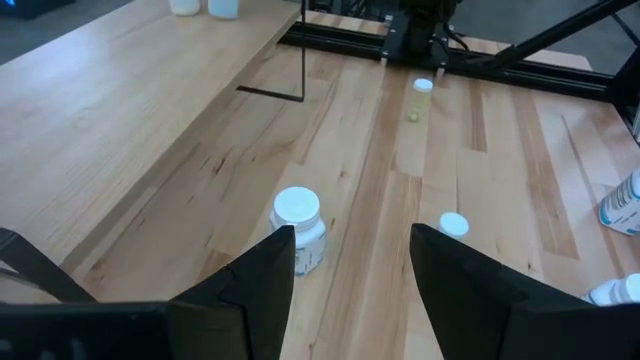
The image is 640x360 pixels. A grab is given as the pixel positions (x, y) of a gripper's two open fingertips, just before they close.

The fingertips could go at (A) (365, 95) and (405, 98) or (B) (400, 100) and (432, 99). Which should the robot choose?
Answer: B

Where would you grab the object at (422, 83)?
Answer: [[395, 100], [439, 102]]

